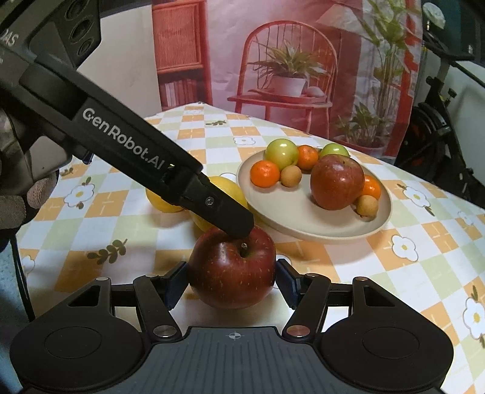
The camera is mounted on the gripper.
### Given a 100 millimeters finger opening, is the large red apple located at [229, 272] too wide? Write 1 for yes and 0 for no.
0

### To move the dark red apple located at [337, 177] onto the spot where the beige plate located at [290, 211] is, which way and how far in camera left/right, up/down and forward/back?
Left: 43 millimeters / down: 35 millimeters / forward: 36 millimeters

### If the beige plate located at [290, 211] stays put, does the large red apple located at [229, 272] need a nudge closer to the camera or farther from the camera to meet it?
Farther

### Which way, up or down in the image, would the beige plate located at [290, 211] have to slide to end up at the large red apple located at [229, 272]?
Down

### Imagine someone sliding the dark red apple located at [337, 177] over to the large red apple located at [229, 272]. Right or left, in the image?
Left

